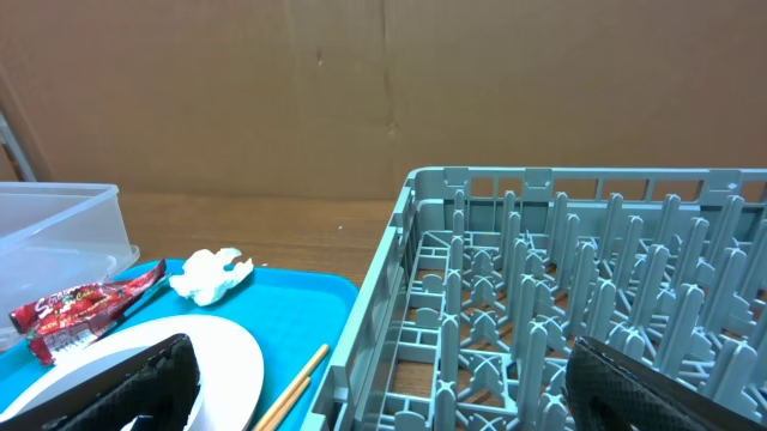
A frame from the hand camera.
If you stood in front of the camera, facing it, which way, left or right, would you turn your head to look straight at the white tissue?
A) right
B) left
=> A
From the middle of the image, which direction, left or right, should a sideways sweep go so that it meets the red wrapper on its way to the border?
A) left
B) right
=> A
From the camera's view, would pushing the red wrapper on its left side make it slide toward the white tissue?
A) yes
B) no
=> A
